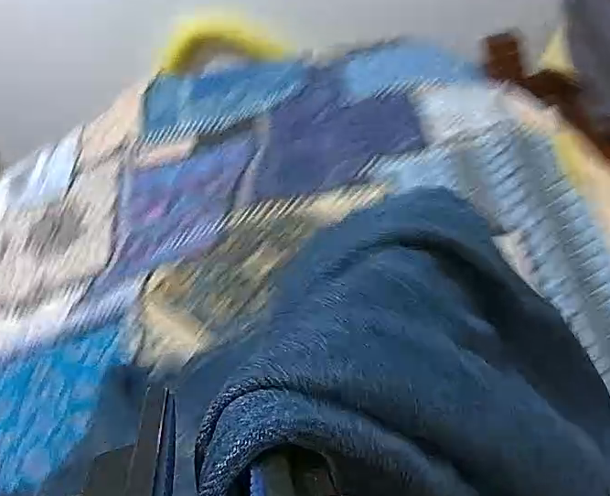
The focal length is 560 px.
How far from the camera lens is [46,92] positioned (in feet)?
5.224

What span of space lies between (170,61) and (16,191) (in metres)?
0.792

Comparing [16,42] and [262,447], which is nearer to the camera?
[262,447]

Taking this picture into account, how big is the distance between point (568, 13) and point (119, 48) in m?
1.289

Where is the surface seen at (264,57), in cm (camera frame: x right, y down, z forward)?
(-10.1, -53.8, 152.1)

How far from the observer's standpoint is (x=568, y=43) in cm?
133.3

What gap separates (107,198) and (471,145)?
49.4 cm

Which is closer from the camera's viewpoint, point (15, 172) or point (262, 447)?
point (262, 447)

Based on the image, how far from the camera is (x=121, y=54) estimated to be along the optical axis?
1.522 meters

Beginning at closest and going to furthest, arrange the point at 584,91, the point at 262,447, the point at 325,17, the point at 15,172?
the point at 262,447 < the point at 15,172 < the point at 584,91 < the point at 325,17

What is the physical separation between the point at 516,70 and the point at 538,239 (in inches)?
21.69

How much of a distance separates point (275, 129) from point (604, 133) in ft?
3.313

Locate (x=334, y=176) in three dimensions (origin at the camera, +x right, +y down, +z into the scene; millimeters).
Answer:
(30, -72, 564)

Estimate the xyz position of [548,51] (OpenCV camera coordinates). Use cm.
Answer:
(70.6, -54.1, 141.5)

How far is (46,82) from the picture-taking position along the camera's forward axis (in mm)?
1568

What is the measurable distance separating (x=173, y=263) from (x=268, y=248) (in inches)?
3.97

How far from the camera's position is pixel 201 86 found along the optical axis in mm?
836

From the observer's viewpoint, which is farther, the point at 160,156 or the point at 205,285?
the point at 160,156

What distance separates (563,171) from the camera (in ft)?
1.568

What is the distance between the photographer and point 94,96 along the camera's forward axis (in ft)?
5.282

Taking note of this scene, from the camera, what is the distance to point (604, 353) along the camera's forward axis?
0.333 meters

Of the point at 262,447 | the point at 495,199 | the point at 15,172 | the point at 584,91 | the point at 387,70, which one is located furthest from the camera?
the point at 584,91

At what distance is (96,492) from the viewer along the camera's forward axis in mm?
80
